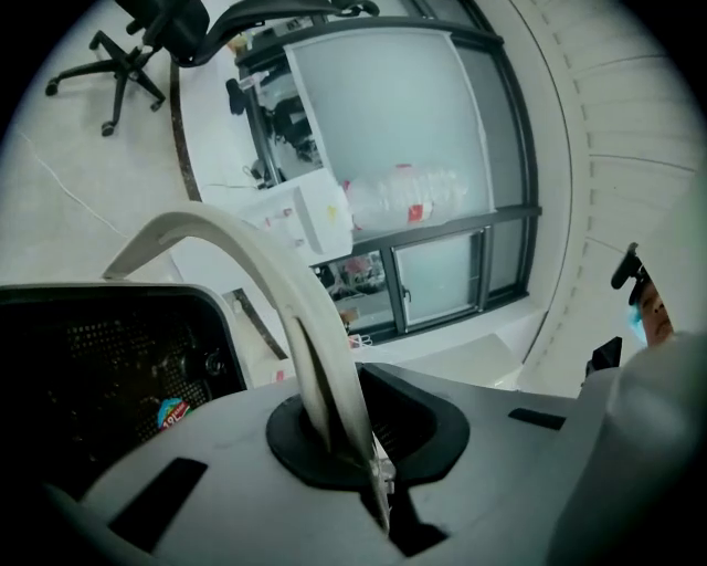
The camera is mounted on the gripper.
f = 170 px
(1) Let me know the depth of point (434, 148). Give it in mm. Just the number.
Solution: 874
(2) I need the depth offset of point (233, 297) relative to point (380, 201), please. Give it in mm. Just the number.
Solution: 346
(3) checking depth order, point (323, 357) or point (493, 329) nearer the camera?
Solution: point (323, 357)
